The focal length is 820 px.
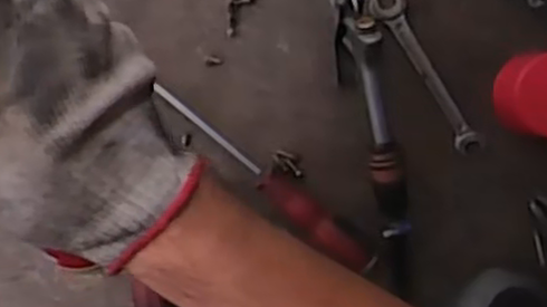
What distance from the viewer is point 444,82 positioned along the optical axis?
0.676m

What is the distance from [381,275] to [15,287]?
29.8 cm

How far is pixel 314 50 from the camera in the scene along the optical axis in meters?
0.657

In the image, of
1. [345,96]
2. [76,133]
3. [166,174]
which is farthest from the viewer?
[345,96]

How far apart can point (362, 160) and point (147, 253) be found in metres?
0.340

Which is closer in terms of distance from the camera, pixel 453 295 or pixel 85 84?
pixel 85 84

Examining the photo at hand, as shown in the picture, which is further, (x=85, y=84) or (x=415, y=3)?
(x=415, y=3)

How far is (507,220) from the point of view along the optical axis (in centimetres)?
68.4

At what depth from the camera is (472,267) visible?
26.95 inches

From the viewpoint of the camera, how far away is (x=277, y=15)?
657 mm

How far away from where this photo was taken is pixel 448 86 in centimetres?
67.6

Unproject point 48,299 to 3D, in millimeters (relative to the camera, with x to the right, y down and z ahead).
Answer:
(-183, 119, 656)

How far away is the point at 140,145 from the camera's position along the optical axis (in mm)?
344

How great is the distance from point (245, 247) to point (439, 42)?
37.9 cm

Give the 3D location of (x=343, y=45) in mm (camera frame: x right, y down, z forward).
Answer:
(52, -81, 618)

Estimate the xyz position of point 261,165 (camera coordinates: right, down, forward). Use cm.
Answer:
(-1.0, 1.0, 65.9)

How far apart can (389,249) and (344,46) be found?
167 millimetres

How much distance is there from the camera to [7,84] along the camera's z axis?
300 mm

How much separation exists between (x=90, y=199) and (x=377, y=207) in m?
0.355

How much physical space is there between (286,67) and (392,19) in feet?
0.305

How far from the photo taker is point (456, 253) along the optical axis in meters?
0.685

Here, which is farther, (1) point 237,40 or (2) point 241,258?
(1) point 237,40

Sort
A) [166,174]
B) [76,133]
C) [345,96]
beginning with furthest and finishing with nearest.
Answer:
[345,96] > [166,174] > [76,133]
